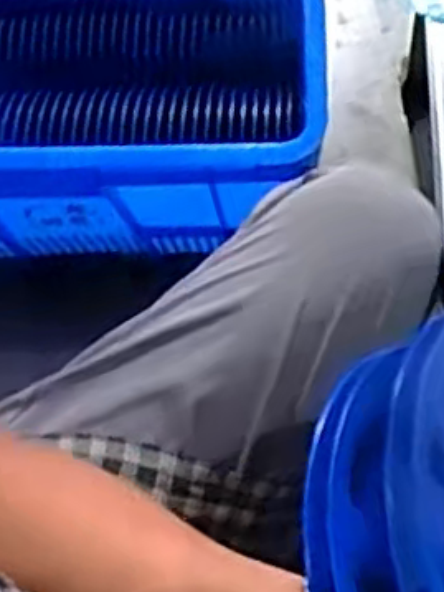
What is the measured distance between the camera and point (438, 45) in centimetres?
66.4

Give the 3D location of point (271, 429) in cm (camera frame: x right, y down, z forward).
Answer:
(3.0, 7.6, 58.0)

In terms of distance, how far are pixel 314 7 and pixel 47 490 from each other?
1.527ft

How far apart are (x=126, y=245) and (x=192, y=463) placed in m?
0.477

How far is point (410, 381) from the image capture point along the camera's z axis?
388mm

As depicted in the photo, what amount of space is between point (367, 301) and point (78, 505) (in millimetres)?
202

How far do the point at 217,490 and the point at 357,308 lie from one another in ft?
0.428

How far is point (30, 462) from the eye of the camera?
0.468 m

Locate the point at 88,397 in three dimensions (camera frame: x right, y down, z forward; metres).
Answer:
(-0.077, 0.057, 0.591)

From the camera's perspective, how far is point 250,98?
1006mm

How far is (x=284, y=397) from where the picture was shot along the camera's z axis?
0.578 meters

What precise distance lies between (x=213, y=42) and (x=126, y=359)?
51.3cm

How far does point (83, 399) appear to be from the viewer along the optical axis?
0.593 metres

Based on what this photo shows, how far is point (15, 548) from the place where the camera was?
0.448 meters

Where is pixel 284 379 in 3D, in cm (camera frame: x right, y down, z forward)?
(3.7, 4.8, 57.4)

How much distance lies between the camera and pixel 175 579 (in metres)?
0.457

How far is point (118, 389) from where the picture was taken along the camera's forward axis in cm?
58.6
